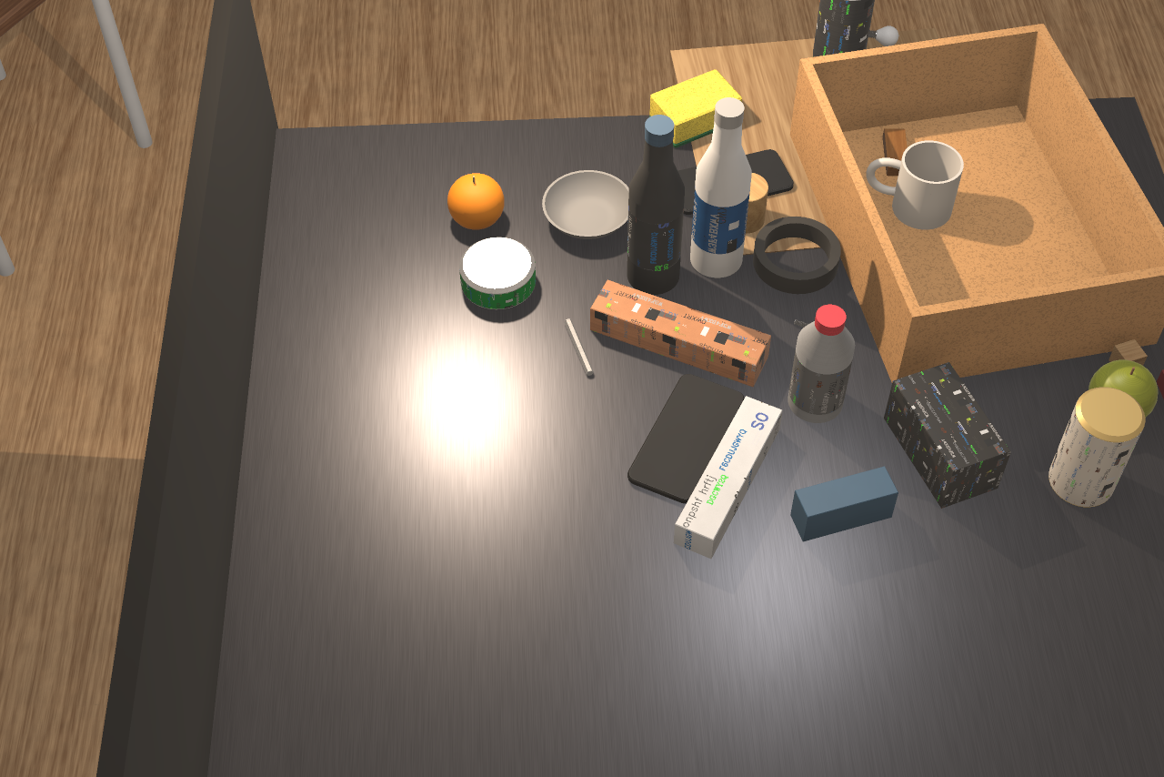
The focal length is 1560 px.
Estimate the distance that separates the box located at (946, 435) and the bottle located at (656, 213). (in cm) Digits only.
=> 38
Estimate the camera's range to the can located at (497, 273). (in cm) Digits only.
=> 174
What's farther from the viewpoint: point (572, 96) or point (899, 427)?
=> point (572, 96)
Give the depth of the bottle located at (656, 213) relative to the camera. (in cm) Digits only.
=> 166
